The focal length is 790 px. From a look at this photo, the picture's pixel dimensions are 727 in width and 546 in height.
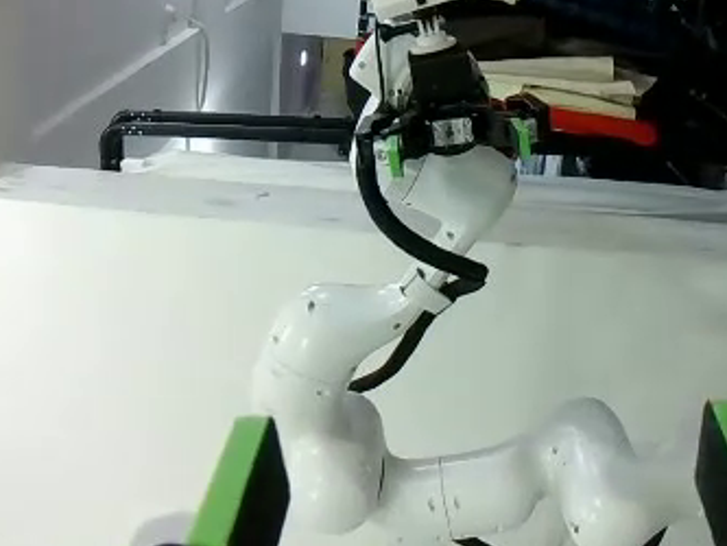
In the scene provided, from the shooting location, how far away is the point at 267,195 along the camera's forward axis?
207.7 cm

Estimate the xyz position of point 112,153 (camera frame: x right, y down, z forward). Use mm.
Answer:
(-706, -317, 2128)

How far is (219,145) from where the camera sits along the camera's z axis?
3.040 meters

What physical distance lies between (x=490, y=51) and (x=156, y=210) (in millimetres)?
907

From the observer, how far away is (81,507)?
2389 mm

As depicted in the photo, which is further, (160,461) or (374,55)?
(160,461)

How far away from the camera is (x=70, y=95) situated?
99.91 inches

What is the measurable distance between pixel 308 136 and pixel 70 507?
1.422 m

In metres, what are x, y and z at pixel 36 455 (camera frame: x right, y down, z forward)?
(-1.035, 0.579, 2.315)

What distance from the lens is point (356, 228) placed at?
75.34 inches

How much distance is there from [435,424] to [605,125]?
93.5 cm

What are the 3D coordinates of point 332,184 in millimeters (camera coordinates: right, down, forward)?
(-86, -242, 2180)

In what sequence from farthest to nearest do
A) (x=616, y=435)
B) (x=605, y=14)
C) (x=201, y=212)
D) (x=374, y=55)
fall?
(x=201, y=212), (x=605, y=14), (x=616, y=435), (x=374, y=55)

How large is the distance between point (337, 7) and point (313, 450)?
15.958 ft

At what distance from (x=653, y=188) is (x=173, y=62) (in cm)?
218.8

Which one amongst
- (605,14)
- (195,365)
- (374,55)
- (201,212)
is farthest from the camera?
(195,365)

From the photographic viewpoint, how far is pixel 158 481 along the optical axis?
2.302 meters

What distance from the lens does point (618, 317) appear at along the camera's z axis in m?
2.002

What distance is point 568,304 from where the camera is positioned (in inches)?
78.43

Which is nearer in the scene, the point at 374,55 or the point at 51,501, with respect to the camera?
the point at 374,55

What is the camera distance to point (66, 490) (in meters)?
2.362

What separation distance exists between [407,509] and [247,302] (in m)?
1.146

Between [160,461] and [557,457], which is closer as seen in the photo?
[557,457]
